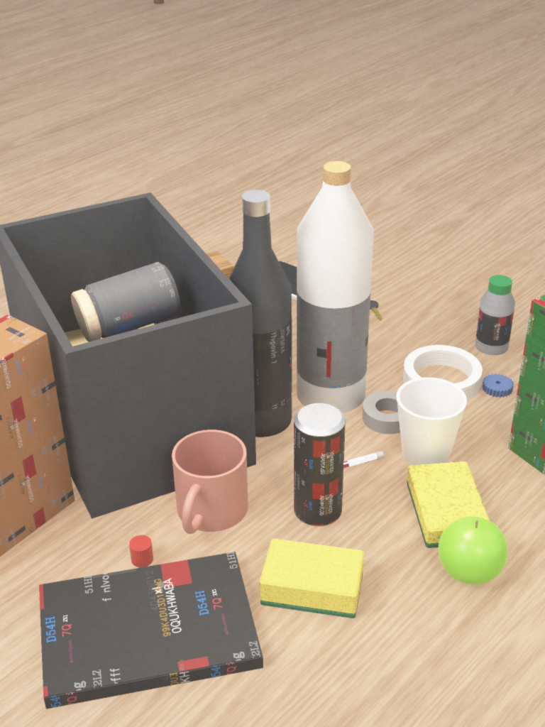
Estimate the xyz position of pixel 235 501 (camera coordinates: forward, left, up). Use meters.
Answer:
(1.076, 0.040, -0.147)

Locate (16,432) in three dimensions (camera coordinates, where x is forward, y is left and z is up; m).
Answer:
(1.013, 0.257, -0.069)

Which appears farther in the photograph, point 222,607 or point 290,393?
point 290,393

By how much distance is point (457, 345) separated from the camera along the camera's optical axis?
1373 mm

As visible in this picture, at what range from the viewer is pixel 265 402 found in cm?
118.7

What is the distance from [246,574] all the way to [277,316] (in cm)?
28.6

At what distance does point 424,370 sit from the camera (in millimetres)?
1327

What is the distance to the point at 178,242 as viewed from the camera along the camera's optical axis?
46.78 inches

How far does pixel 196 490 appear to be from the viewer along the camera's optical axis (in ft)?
3.421

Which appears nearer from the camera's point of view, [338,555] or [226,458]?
[338,555]

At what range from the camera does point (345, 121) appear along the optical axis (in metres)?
2.034

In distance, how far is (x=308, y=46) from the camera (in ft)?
7.941

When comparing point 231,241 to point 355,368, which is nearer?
point 355,368

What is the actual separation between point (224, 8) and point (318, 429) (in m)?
1.966

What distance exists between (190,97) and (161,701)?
1518 mm

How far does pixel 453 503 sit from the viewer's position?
108.0cm

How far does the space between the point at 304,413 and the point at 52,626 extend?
1.061ft
